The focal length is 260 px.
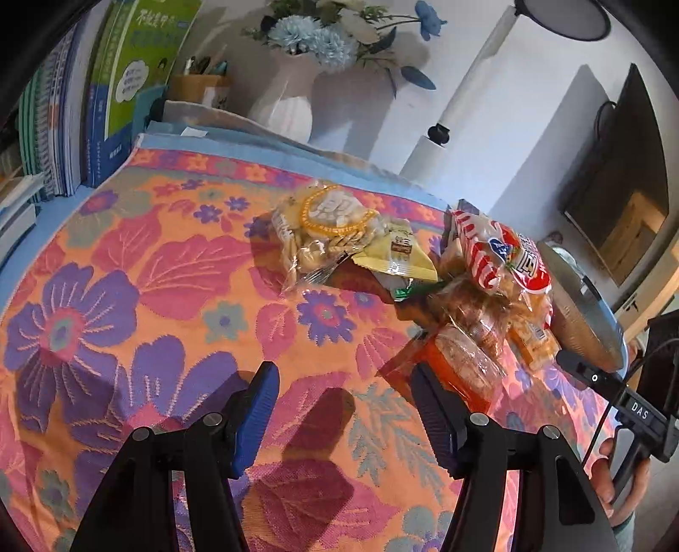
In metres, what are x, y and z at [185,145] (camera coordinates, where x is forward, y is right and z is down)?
(0.241, -0.193, -0.191)

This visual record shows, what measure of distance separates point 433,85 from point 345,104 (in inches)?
5.73

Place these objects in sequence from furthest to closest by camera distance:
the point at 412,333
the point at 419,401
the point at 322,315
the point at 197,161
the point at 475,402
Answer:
1. the point at 197,161
2. the point at 412,333
3. the point at 322,315
4. the point at 475,402
5. the point at 419,401

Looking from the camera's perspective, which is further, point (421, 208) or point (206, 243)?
point (421, 208)

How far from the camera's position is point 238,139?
10.50 inches

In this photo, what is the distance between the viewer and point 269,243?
0.21 meters

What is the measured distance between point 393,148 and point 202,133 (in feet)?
1.05

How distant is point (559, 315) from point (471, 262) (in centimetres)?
21.5

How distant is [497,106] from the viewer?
1.086ft

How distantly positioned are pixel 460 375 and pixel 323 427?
0.284 feet

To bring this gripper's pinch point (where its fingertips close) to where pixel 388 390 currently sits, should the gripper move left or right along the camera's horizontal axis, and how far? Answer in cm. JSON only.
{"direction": "right", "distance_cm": 3.1}

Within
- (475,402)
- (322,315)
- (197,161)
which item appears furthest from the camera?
(197,161)

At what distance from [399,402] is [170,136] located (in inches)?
14.88

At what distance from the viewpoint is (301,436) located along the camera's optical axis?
0.387ft

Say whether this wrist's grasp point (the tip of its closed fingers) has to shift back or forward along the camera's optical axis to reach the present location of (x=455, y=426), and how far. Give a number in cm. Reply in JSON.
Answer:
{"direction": "back", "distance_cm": 6.0}

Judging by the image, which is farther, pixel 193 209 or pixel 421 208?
pixel 421 208

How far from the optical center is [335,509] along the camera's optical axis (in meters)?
0.10

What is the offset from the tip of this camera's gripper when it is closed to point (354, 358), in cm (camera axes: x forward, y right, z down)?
(3.3, 0.9, 0.3)

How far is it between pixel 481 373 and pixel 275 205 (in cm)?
23.5

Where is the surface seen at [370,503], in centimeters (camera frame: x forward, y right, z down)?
(10.3, 1.5, 10.4)

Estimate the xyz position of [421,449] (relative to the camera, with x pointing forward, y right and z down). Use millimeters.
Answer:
(134, 48, 90)

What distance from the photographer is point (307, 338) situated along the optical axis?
0.526ft

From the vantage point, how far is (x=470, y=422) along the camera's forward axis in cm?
7.0

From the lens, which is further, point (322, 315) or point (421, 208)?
point (421, 208)

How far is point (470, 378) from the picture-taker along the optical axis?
0.474 ft

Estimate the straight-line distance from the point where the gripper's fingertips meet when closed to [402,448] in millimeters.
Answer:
62

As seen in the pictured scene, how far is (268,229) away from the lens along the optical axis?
21.6 centimetres
